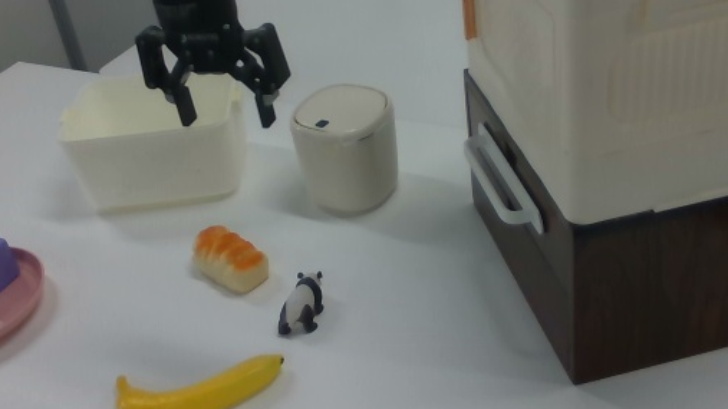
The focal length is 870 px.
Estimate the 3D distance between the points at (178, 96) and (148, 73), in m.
0.04
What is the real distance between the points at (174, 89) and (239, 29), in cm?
9.8
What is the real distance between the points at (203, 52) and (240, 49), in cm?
3.8
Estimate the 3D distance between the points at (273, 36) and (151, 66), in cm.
13.4
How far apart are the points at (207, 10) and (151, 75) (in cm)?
11.7
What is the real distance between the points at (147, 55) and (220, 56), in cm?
8.6
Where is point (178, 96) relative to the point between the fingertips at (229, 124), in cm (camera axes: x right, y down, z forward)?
-4.9, -2.7, -1.0
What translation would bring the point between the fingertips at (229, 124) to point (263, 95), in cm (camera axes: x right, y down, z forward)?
4.0, -2.6, -4.2
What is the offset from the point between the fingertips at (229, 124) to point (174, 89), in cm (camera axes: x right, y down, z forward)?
-5.2, -3.4, -1.7
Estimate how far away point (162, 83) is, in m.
0.88
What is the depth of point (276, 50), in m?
0.82
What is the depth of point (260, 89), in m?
0.83
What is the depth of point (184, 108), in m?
0.89
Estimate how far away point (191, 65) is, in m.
0.85
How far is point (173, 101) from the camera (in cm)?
88.4
